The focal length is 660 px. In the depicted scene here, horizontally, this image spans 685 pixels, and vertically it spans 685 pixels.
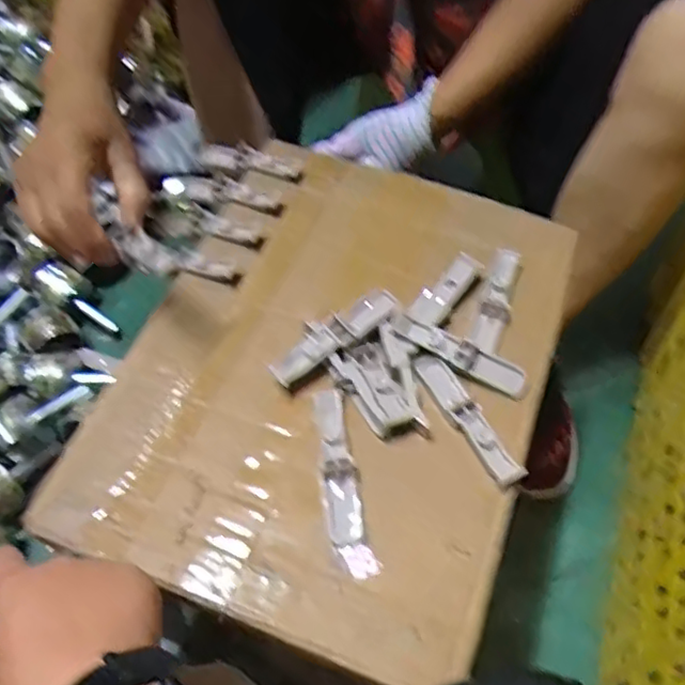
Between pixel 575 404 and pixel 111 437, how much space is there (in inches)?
22.67

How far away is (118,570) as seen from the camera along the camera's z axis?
337mm

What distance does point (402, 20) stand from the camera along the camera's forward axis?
2.253 feet

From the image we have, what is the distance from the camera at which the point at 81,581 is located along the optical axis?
0.33 m

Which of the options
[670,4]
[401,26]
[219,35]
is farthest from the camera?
[401,26]

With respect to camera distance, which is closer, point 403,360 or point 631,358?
point 403,360

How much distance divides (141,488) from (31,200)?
0.20 meters

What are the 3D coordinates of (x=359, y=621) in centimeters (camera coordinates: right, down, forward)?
(1.0, 15.6, 36.8)

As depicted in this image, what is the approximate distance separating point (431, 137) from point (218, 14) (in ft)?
0.72

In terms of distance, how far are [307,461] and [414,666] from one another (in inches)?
5.17

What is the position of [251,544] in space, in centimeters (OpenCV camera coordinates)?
(-5.3, 11.8, 38.6)

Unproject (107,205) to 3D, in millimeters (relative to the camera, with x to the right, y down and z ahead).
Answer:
(-152, -88, 429)

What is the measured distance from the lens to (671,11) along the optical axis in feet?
1.58

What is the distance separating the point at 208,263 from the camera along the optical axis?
50.4cm

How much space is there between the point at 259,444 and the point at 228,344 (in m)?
0.08

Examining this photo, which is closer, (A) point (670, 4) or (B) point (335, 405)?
(B) point (335, 405)

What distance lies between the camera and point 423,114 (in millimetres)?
624

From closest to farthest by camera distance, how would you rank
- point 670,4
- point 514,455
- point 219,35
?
point 514,455
point 670,4
point 219,35

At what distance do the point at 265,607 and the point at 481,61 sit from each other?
19.69 inches

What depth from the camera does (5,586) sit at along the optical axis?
32.5 centimetres

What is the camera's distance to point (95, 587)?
0.32m

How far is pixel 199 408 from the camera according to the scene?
1.448 ft

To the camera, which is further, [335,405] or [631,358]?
[631,358]
